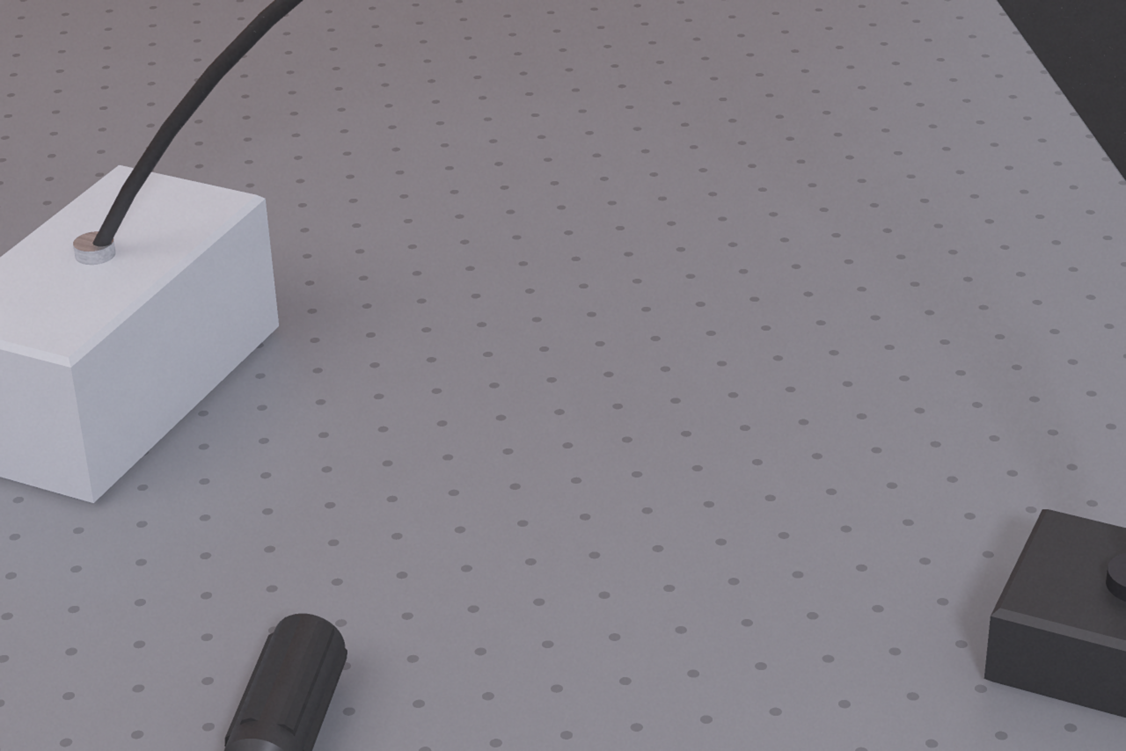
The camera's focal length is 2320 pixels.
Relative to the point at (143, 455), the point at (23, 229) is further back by 130 mm.
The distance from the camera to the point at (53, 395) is 717 mm.
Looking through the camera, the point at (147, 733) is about 648 mm away.
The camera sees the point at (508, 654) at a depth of 673 mm.
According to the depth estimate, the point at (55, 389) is 715 mm from the camera.
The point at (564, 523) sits 724 mm from the camera.
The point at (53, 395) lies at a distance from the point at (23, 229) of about 187 mm.
